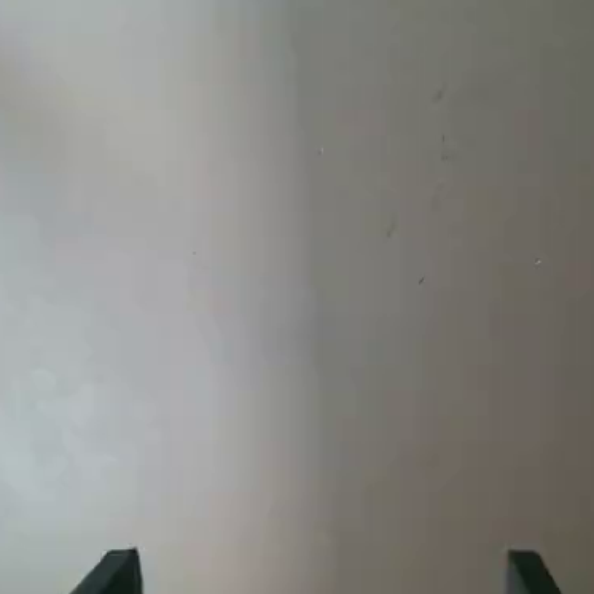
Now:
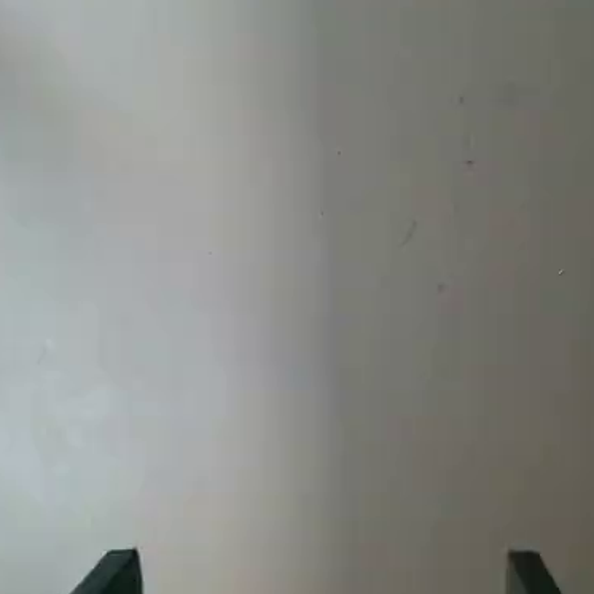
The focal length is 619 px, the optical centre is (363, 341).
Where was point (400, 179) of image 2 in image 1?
[379, 175]
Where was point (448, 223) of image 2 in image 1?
[427, 217]
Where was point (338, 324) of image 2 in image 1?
[322, 318]
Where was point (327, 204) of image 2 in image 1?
[309, 202]
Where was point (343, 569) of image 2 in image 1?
[333, 559]
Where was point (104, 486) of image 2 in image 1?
[97, 483]
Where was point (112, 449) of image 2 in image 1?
[104, 447]
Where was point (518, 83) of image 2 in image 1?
[492, 79]
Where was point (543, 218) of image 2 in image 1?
[520, 211]
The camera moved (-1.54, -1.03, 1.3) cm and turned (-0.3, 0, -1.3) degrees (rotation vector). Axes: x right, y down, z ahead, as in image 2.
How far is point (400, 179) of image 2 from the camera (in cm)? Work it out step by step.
In image 1: (379, 175)
Lens distortion: small
Corrected for the turn = (379, 175) rotated by (0.3, 0, 1.3) degrees = (383, 172)
Disparity in x = 383 − 400 = -17 px
Pixels from centre = 383 − 363 = 20 px
Depth = (focal length × move right − pixels from centre × move ahead) / disparity = (619 × (-1.54) − 20 × 1.3) / (-17) = (-953.26 − 26) / (-17) = -979.26 / (-17) = 57.6 cm
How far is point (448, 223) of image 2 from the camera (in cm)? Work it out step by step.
In image 1: (427, 217)
Lens distortion: small
Corrected for the turn = (427, 217) rotated by (0.3, 0, 1.3) degrees = (430, 215)
Disparity in x = 430 − 448 = -18 px
Pixels from centre = 430 − 363 = 67 px
Depth = (focal length × move right − pixels from centre × move ahead) / disparity = (619 × (-1.54) − 67 × 1.3) / (-18) = (-953.26 − 87.1) / (-18) = -1040.36 / (-18) = 57.8 cm
